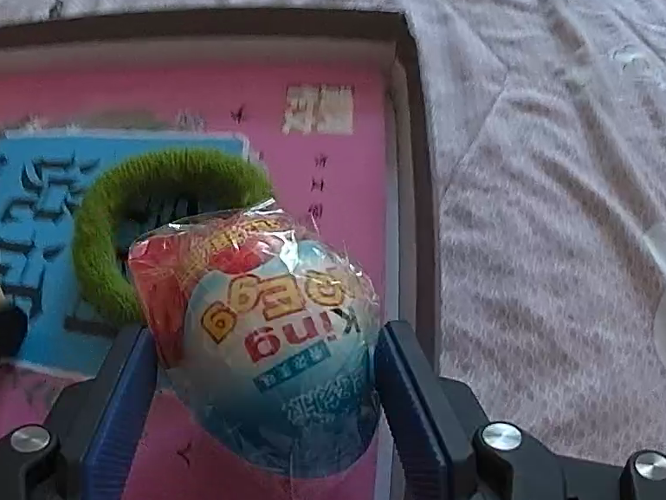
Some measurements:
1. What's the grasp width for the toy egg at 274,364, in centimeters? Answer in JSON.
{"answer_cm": 4.2}
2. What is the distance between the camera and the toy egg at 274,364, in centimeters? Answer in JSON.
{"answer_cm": 10.1}
